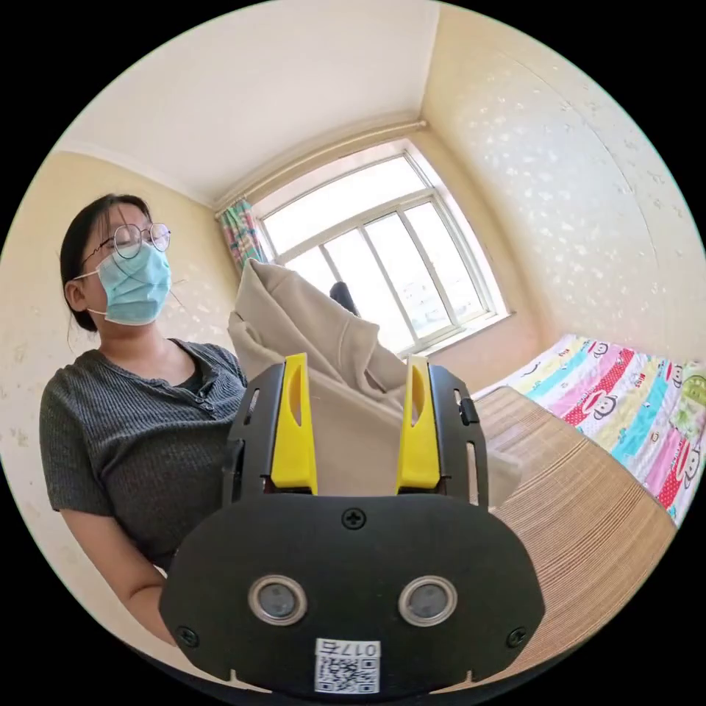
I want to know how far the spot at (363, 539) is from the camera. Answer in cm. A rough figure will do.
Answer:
about 4 cm
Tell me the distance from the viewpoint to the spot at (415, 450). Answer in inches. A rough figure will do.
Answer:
about 3 in
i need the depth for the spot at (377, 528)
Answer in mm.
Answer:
about 42 mm
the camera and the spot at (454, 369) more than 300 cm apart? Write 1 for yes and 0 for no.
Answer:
0
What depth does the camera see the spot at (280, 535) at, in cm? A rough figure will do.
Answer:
about 4 cm
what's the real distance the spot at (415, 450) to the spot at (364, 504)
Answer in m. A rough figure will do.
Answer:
about 0.03 m
